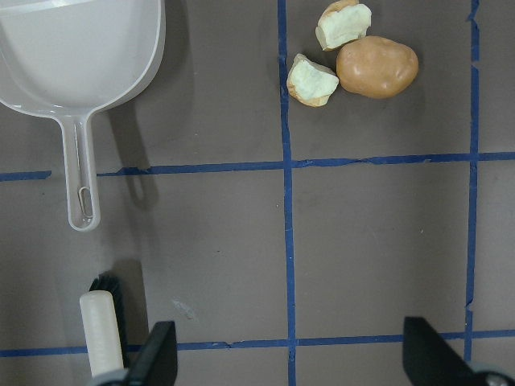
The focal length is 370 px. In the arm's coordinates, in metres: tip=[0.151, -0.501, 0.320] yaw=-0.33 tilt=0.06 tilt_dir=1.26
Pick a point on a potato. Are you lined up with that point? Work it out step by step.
Potato: at (376, 67)
Spot straight below the gripper: (269, 225)
Offset right in the picture: about 0.124 m
Offset up in the picture: about 0.184 m
Picture right, in the arm's axes = (cos(yaw), sin(yaw)) = (cos(-0.33), sin(-0.33)) = (0.946, -0.324)
Picture up, in the arm's axes = (-sin(yaw), cos(yaw)) = (0.324, 0.946)
Move = offset right * picture right + offset up * picture up = 0.124 * (0.946, -0.324) + 0.184 * (0.324, 0.946) = (0.177, 0.134) m
Target = tip + move = (0.151, -0.501) + (0.177, 0.134) = (0.328, -0.367) m
Distance to move = sqrt(0.177^2 + 0.134^2) = 0.222 m
Lined up (within 0.02 m)? 0.222 >= 0.02, so no
